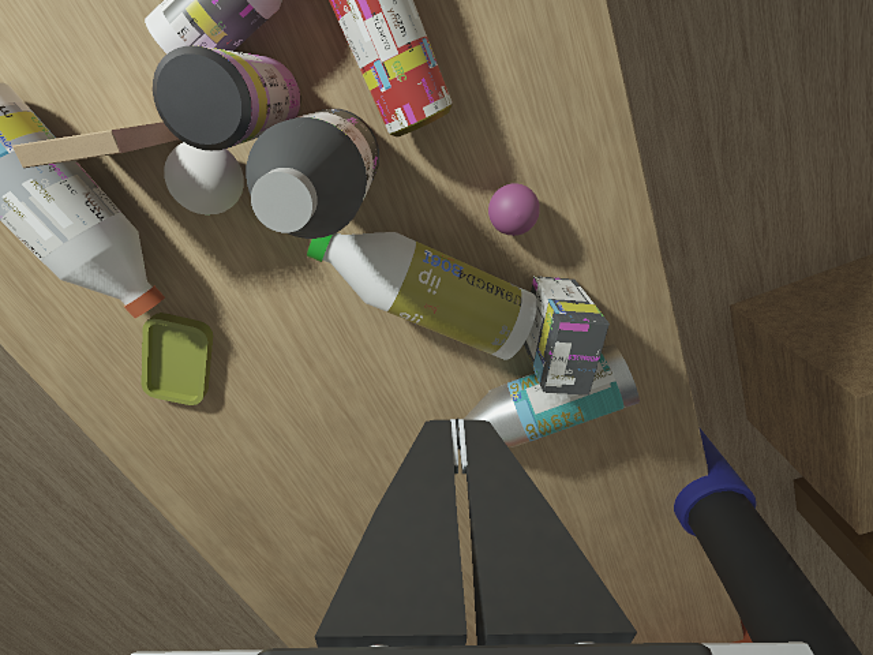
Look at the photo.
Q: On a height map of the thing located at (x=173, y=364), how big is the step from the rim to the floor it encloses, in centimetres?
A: 0.8
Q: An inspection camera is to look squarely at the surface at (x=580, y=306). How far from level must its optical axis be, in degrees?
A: 0
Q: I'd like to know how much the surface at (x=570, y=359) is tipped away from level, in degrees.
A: 0
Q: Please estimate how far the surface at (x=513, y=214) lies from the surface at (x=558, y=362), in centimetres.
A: 12.4
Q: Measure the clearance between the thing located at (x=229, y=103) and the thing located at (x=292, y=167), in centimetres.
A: 0.6
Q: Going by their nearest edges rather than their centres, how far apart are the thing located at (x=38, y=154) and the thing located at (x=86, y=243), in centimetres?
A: 1.0
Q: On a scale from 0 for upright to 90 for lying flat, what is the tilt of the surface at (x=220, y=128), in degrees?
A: 90
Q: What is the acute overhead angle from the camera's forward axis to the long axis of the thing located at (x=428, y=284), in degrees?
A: 61
